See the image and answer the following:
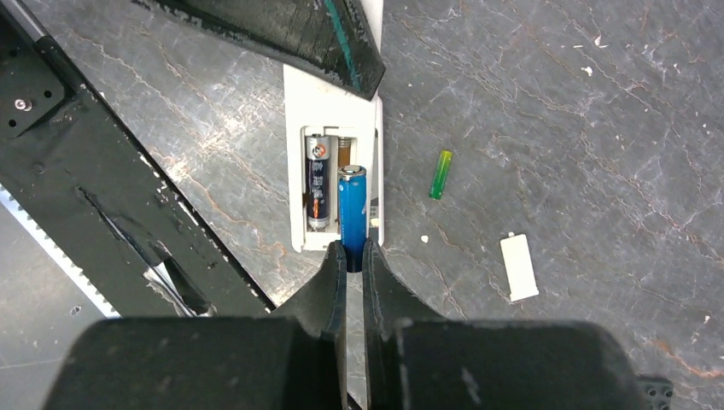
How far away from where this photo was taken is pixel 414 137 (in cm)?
32.4

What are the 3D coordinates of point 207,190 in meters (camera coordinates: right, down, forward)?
(-0.137, -0.014, 0.329)

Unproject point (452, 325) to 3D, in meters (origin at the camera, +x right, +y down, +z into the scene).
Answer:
(0.008, 0.011, 0.033)

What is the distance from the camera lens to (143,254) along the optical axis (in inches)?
13.18

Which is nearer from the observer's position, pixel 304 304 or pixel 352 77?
pixel 304 304

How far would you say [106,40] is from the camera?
0.31m

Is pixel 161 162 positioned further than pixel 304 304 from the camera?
Yes

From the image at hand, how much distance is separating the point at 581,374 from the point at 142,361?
37 mm

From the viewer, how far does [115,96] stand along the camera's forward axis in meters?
0.32

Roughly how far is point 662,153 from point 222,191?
39.8cm

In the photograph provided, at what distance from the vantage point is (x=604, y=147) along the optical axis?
0.33 m

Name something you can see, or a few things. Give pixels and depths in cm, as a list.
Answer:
- green battery (440, 173): 32.1 cm
- blue battery (352, 214): 13.3 cm
- long white remote (333, 137): 14.9 cm
- white battery cover (519, 266): 34.1 cm

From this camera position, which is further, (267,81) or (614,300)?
(614,300)

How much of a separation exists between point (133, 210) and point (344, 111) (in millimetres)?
275

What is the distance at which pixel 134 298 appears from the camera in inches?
13.35

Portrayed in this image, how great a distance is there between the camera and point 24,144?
315mm

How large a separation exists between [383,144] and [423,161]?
0.126ft

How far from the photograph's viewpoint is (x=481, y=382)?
30mm
